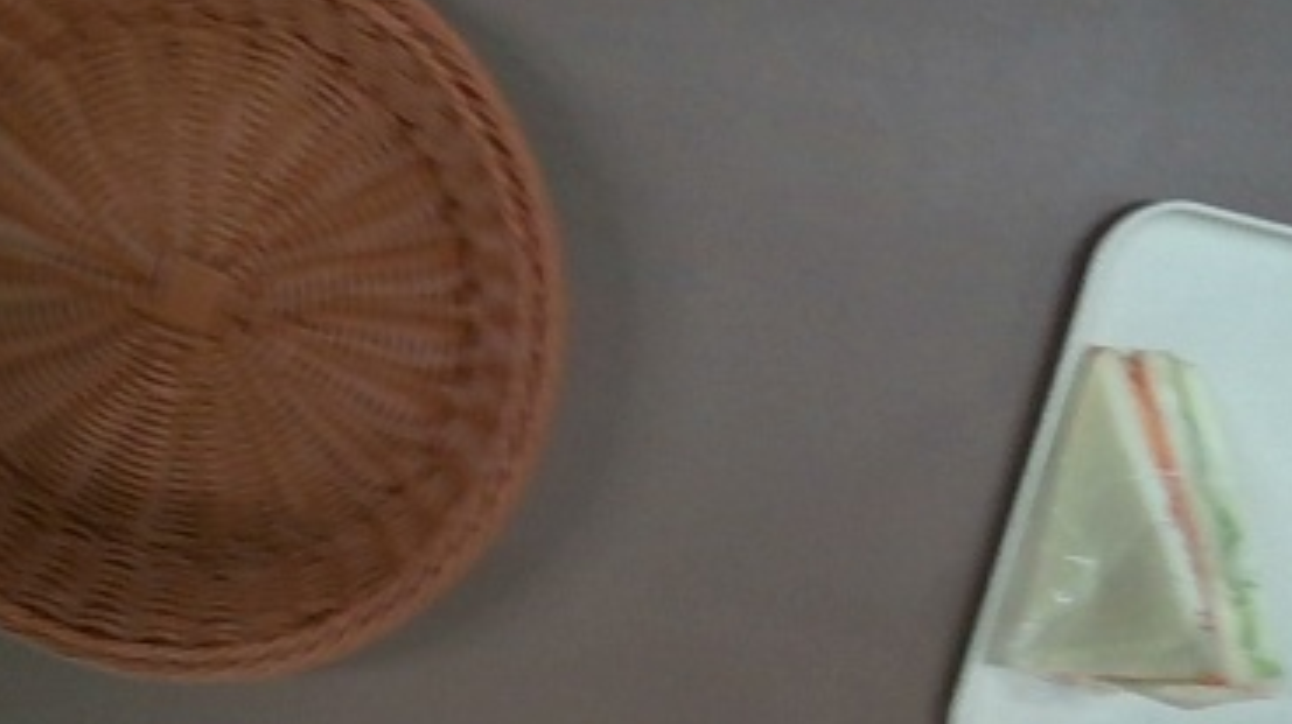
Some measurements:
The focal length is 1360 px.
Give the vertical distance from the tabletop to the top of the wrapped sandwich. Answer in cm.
4.6 cm

